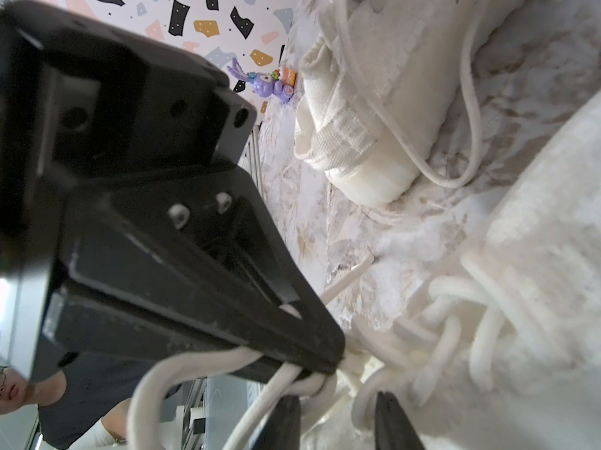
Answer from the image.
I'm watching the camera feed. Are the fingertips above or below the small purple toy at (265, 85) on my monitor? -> Below
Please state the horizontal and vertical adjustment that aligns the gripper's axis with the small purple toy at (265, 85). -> 4.1 in left, 2.6 in up
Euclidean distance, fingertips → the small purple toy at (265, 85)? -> About 16.9 in
